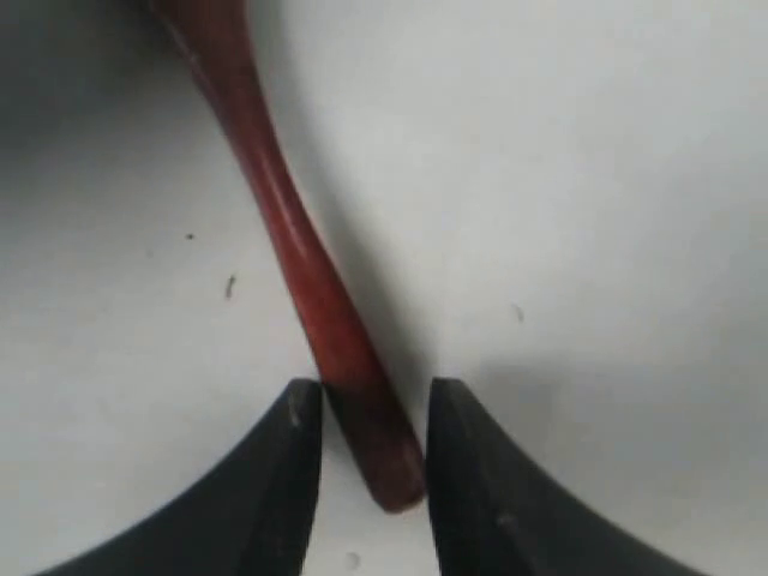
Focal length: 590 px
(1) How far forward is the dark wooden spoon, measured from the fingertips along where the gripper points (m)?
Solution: About 0.008 metres.
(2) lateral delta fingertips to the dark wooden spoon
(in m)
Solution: Left: 0.029 metres.
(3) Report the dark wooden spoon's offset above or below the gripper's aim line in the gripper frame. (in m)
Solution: Up: 0.074 metres.
